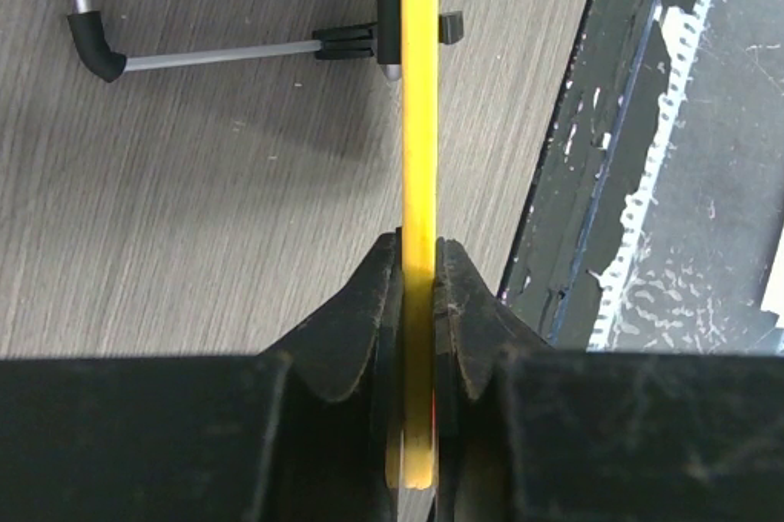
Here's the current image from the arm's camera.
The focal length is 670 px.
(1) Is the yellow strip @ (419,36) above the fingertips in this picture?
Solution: Yes.
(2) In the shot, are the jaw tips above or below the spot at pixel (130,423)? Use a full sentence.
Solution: The jaw tips appear above the spot at pixel (130,423) in the shot.
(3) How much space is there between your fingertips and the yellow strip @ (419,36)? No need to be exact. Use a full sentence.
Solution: From the fingertips, the distance to the yellow strip @ (419,36) comes to 6 cm.
